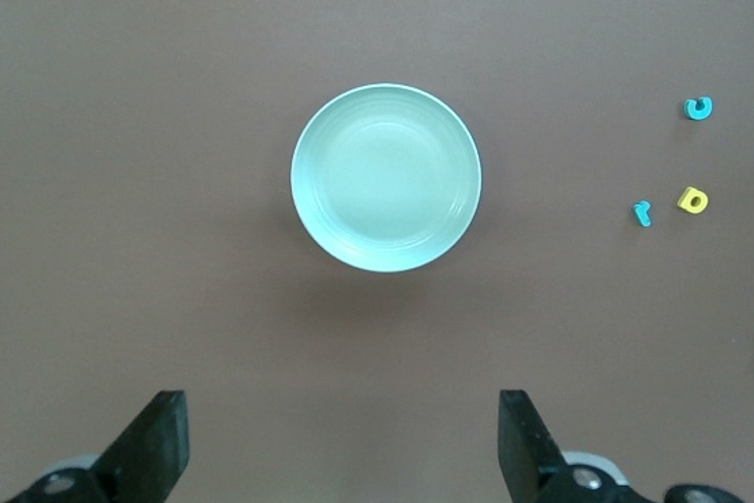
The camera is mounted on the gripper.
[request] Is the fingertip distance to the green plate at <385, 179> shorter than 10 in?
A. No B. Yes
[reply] A
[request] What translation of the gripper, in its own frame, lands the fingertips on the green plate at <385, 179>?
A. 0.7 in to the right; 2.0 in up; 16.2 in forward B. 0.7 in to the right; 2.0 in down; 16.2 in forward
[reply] A
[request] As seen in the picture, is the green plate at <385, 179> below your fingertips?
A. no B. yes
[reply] A
